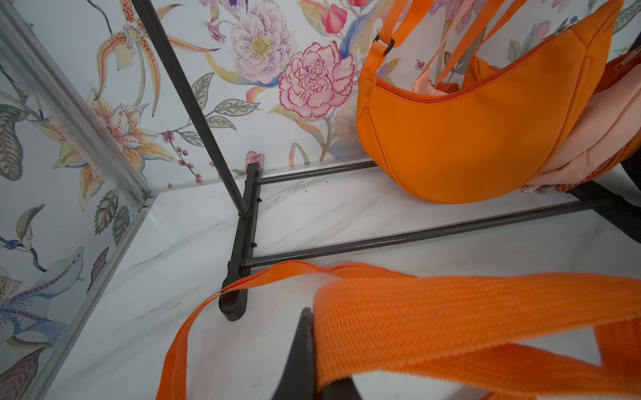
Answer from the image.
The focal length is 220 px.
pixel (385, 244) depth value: 339 mm
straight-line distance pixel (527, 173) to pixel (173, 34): 558 mm
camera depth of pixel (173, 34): 370 mm
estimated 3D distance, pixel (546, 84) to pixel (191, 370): 509 mm
